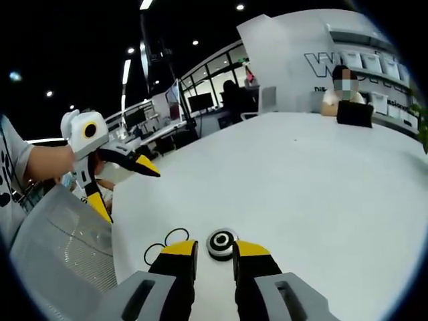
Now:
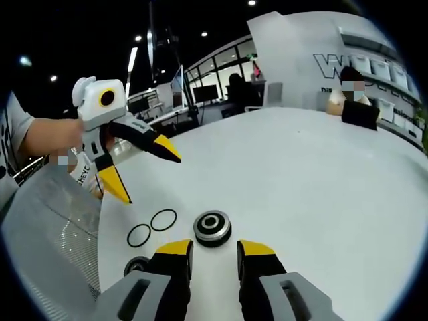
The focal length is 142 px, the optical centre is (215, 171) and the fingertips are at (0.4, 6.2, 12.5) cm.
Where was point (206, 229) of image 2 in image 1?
[218, 246]
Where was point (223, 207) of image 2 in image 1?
[227, 222]
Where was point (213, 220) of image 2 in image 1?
[224, 238]
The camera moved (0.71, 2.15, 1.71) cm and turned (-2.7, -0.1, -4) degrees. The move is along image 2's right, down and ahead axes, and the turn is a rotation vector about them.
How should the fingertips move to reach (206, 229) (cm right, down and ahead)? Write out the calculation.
Match in image 1: (218, 246)
Lens distortion: small
Without the rotation = (218, 246) rotated by (2.7, 0.1, 4) degrees = (213, 238)
Shift in y = 238 - 229 = 9 px, too small to triangulate
Depth by eye: about 14.2 cm
Right of the camera: about -0.9 cm
Down from the camera: about 6.2 cm
From the fingertips = (right, down, depth) - fingertips = (-0.9, 6.2, 14.2) - (0.4, 6.2, 12.5) = (-1.3, 0.0, 1.7) cm
Is that point where the fingertips would close? no
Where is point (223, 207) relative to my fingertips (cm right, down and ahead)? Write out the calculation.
Match in image 1: (227, 222)
Lens distortion: small
Without the rotation = (227, 222) rotated by (2.7, 0.1, 4) degrees = (224, 215)
Shift in y = 215 - 207 = 8 px, too small to triangulate
Depth by eye: about 19.4 cm
Right of the camera: about 1.1 cm
Down from the camera: about 5.1 cm
From the fingertips = (right, down, depth) - fingertips = (1.1, 5.1, 19.4) - (0.4, 6.2, 12.5) = (0.7, -1.1, 6.9) cm
Is that point where the fingertips would close? no
